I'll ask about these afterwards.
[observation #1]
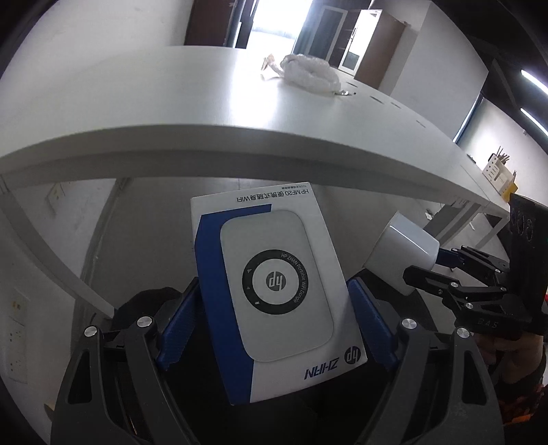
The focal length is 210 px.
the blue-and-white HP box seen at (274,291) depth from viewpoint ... 3.9 in
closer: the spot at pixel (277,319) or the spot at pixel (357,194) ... the spot at pixel (277,319)
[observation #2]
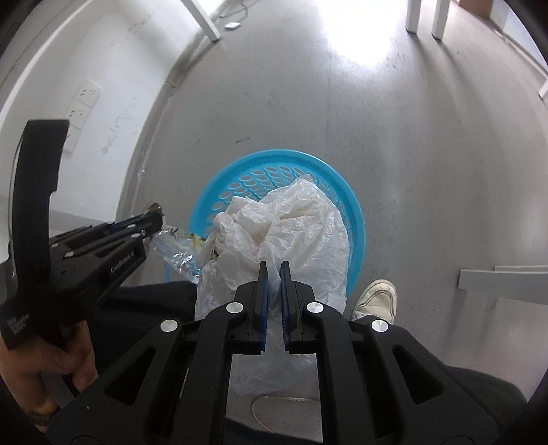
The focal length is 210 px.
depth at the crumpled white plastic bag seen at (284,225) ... 5.7 in
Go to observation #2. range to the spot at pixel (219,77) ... 27.9 in
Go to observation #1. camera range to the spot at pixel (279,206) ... 4.6 in
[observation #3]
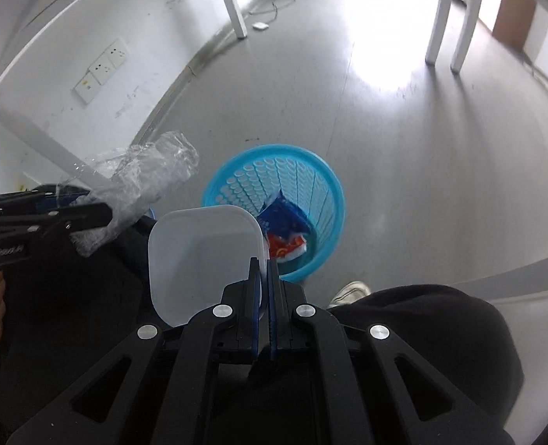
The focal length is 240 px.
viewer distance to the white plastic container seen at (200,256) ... 4.7 in
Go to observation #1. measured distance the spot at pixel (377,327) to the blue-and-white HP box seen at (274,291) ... 2.1 in
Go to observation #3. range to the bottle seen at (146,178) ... 6.5 in
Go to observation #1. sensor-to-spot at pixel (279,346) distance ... 3.5 in
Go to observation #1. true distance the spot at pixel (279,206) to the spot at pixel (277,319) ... 2.4 in
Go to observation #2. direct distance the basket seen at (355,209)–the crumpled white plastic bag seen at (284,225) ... 5.7 in
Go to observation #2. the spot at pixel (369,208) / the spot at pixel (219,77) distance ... 29.6 in
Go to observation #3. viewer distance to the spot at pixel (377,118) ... 28.5 in
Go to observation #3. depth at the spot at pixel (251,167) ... 18.9 in
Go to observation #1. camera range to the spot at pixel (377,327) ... 3.1 in
